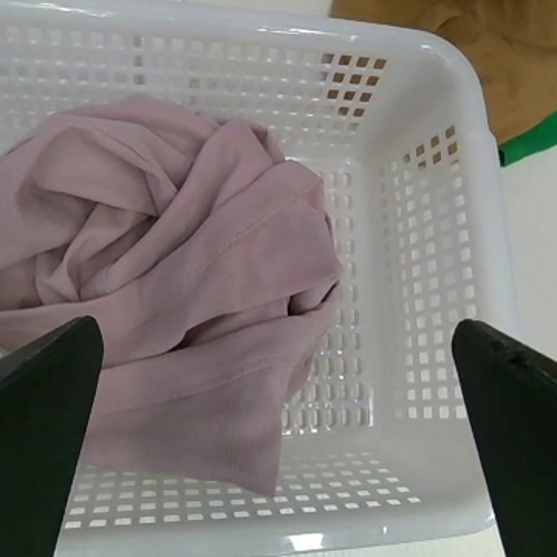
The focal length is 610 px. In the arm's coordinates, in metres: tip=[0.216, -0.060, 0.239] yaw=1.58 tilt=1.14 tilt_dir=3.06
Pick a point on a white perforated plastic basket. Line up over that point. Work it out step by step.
White perforated plastic basket: at (458, 184)
Where the gripper would land: (218, 375)
Gap right in the image ≈ 0.128 m
Gap up in the image ≈ 0.107 m
Image right, in the arm's axes = (cos(yaw), sin(yaw)) = (cos(1.58), sin(1.58)) = (-0.009, 1.000)
Image up, in the arm's axes = (-sin(yaw), cos(yaw)) = (-1.000, -0.009)
Move = gap right × image right + gap up × image up = 0.128 × (-0.009, 1.000) + 0.107 × (-1.000, -0.009) = (-0.108, 0.127) m
Goal = tip + move = (0.216, -0.060) + (-0.108, 0.127) = (0.108, 0.067) m
Distance to move = √((-0.108)² + 0.127²) = 0.167 m
Lined up before the move (within 0.02 m)? 0.167 ≥ 0.02, so no
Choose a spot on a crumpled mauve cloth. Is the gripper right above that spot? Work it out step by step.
Crumpled mauve cloth: at (164, 248)
Where the gripper would land: (218, 375)
Gap right in the image ≈ -0.031 m
Gap up in the image ≈ 0.065 m
Image right, in the arm's axes = (cos(yaw), sin(yaw)) = (cos(1.58), sin(1.58)) = (-0.009, 1.000)
Image up, in the arm's axes = (-sin(yaw), cos(yaw)) = (-1.000, -0.009)
Move = gap right × image right + gap up × image up = -0.031 × (-0.009, 1.000) + 0.065 × (-1.000, -0.009) = (-0.065, -0.032) m
Goal = tip + move = (0.216, -0.060) + (-0.065, -0.032) = (0.151, -0.092) m
Distance to move = √((-0.065)² + (-0.032)²) = 0.072 m
Lined up (within 0.02 m)? 0.072 ≥ 0.02, so no
